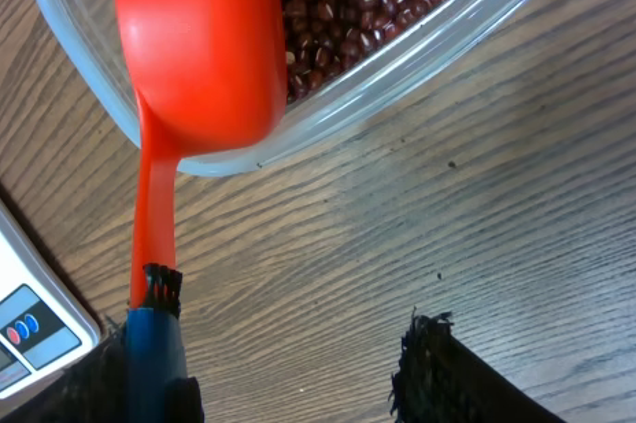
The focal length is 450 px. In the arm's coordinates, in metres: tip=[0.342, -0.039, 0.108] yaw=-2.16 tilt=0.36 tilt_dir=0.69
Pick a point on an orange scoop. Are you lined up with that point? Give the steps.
Orange scoop: pixel (200, 41)
Going straight down, the gripper lands at: (383, 173)
Error right in the picture ~ -0.032 m
Error up in the picture ~ 0.059 m
Picture right, in the arm's axes = (cos(yaw), sin(yaw)) = (cos(-2.16), sin(-2.16)) = (-0.556, -0.831)
Picture up, in the arm's axes = (-sin(yaw), cos(yaw)) = (0.831, -0.556)
Move = error right * picture right + error up * picture up = -0.032 * (-0.556, -0.831) + 0.059 * (0.831, -0.556) = (0.067, -0.006) m
Target = tip + move = (0.342, -0.039) + (0.067, -0.006) = (0.409, -0.045) m
Length of the move = sqrt(0.067**2 + (-0.006)**2) = 0.067 m
Lined up (within 0.02 m)? 0.067 >= 0.02, so no
